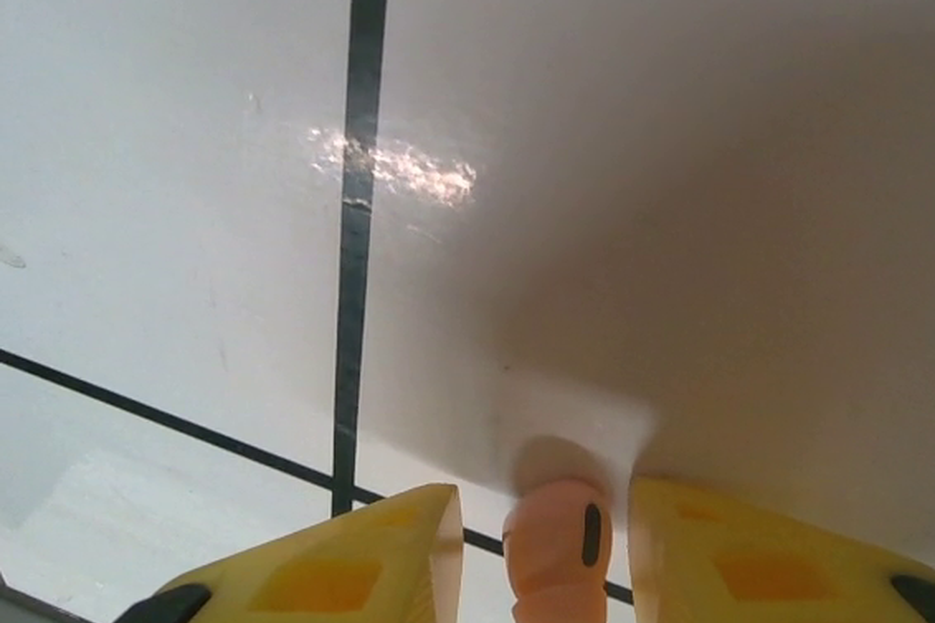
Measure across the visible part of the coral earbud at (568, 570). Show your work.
Actual size ≈ 1.4 cm
Edge pixels: (507, 570), (607, 570)
Size in pixels = 607 - 507 = 100 px
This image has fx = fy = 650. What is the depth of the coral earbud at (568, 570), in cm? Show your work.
Depth = focal length × actual size / size in pixels = 650 × 1.4 / 100 = 9.1 cm
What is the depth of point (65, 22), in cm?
7.7
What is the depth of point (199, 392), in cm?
10.8
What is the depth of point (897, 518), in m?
0.082
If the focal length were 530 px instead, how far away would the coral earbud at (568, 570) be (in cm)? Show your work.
Depth = focal length × actual size / size in pixels = 530 × 1.4 / 100 = 7.4 cm
